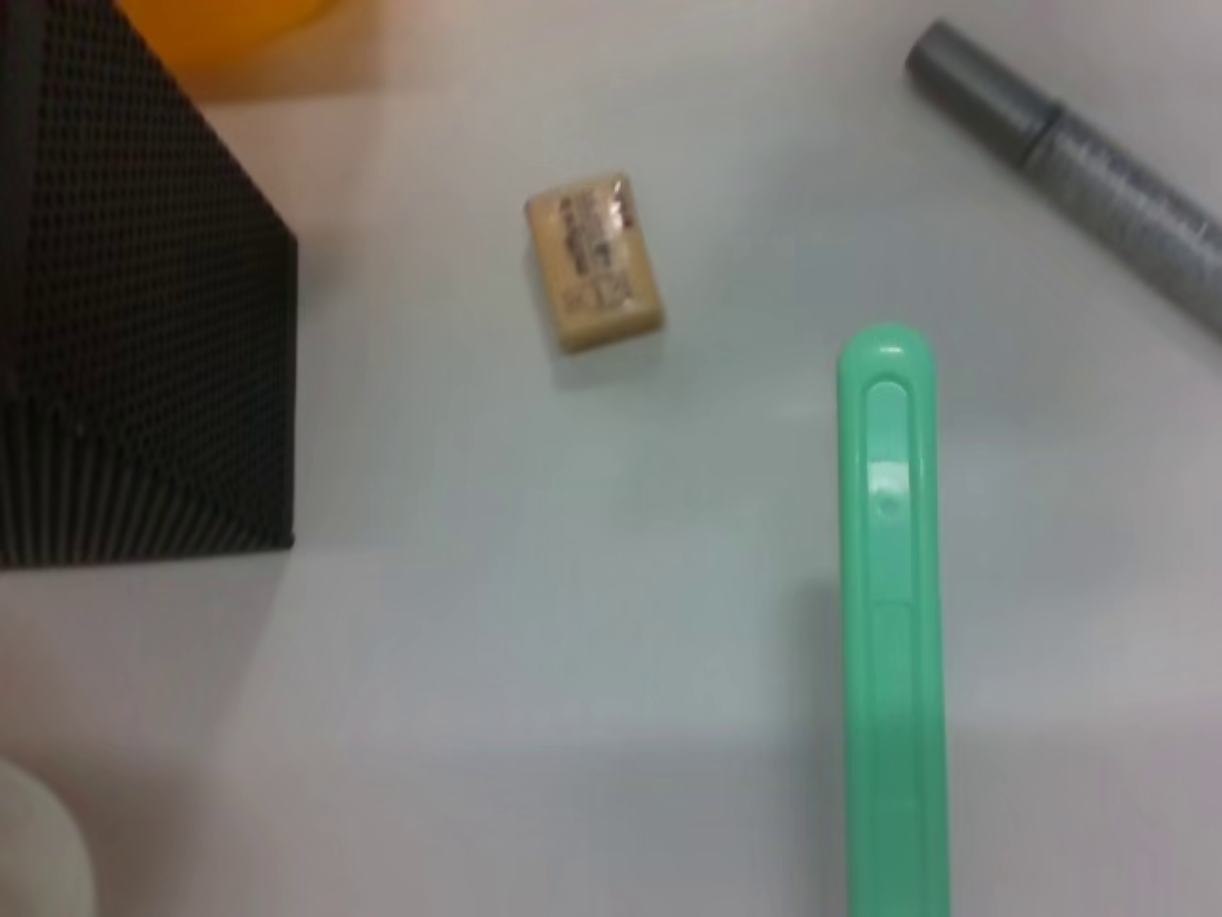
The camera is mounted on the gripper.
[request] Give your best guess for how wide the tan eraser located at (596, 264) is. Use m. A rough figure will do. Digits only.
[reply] 0.02
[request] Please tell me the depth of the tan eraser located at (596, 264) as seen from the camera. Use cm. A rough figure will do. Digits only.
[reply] 24
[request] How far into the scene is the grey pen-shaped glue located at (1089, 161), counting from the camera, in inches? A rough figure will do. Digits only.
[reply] 9
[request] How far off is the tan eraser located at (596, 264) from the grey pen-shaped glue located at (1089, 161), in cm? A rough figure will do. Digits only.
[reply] 10
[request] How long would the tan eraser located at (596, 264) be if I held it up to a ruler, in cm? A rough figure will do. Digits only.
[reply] 3
